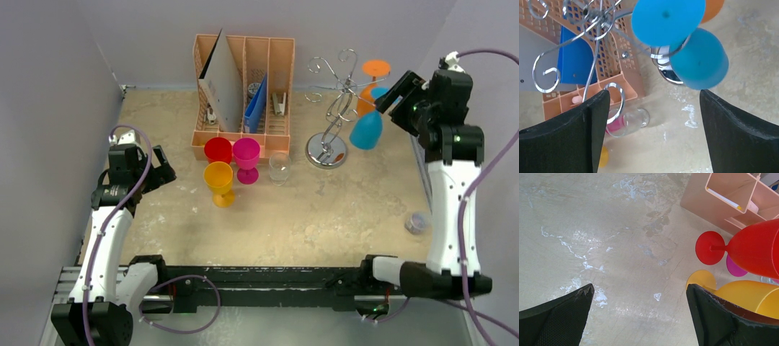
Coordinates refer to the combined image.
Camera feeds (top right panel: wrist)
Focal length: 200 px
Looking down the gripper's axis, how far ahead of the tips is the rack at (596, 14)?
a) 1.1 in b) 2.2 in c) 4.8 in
c) 4.8 in
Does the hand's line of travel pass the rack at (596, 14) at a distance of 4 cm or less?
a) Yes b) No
b) No
